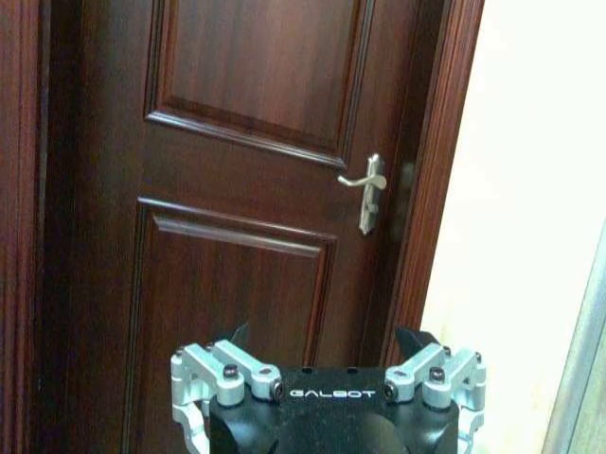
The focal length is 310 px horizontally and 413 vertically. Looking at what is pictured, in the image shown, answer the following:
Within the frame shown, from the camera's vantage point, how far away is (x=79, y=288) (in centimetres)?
67.3

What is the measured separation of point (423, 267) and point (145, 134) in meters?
0.641

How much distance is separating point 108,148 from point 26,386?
0.371 metres

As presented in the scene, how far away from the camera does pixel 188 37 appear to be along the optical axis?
639 mm

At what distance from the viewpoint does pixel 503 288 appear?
30.82 inches

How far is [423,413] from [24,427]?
775mm

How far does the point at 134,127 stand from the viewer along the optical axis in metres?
0.645

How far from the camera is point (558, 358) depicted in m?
0.854

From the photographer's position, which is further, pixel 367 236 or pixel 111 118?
pixel 367 236

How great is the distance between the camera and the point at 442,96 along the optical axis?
658 millimetres

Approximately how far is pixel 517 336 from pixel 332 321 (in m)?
0.491

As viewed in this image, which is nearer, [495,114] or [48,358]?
[48,358]

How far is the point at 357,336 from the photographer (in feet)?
2.712

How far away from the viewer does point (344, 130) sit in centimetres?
73.6

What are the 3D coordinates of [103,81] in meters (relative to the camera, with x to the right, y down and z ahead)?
(-0.408, -0.225, 0.620)

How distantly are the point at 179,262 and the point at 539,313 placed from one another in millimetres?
922

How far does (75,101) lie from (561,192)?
3.649ft

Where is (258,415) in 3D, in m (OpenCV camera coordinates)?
(-0.021, 0.060, 0.133)

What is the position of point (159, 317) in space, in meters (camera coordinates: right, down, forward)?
(-0.342, 0.151, 0.719)

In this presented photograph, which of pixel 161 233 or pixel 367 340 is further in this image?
pixel 367 340

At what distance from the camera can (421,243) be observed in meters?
0.688
